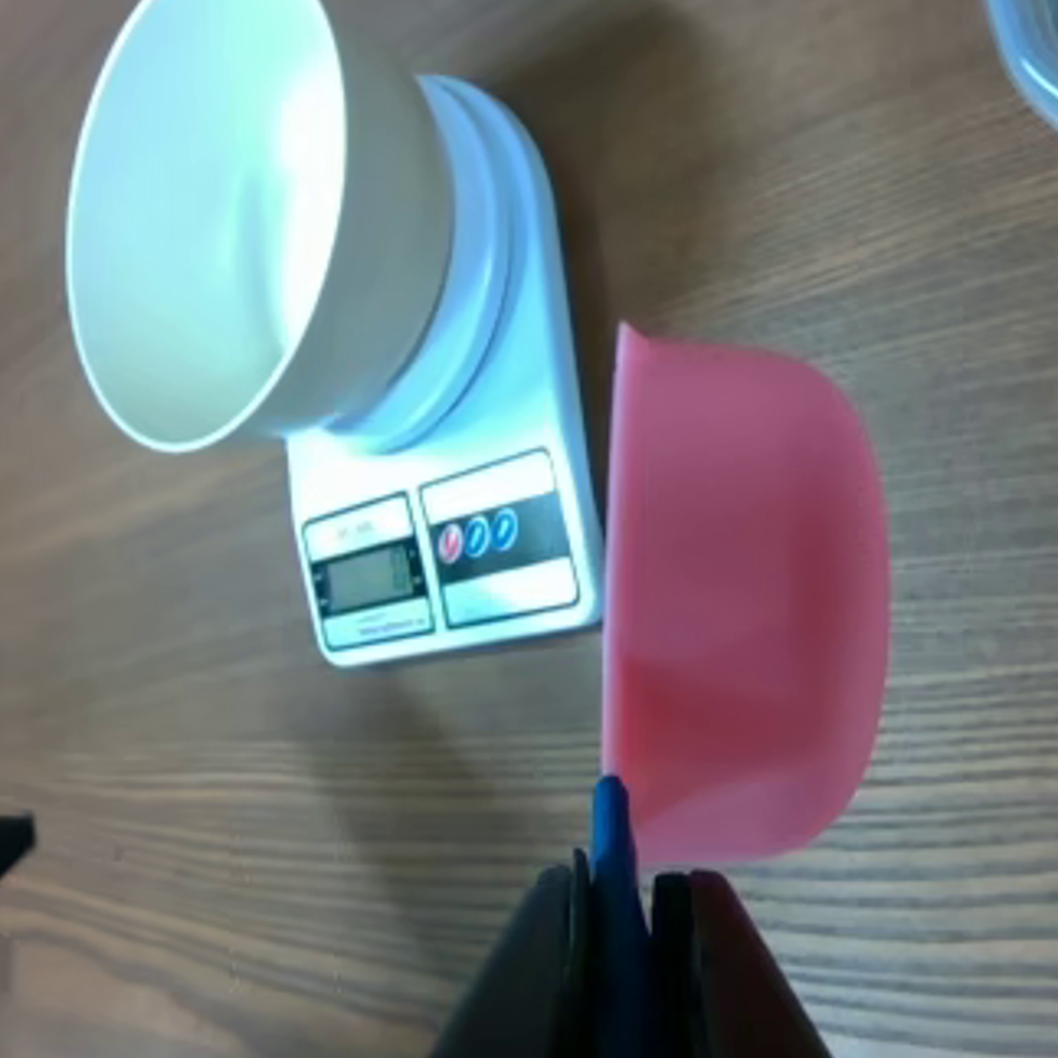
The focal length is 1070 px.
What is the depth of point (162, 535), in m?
0.554
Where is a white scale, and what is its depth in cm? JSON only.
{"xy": [440, 486], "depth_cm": 39.3}
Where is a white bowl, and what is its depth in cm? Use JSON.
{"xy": [260, 207], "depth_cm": 41.8}
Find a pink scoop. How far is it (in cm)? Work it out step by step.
Location: (748, 532)
Edges: (607, 597), (886, 597)
Size in the image = 886 - 607 = 279 px
Actual size ≈ 3.2 cm
Distance from the camera = focal length * actual size / size in the image = 1070 * 3.2 / 279 = 12.3 cm
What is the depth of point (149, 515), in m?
0.561
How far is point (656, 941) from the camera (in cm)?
8.6
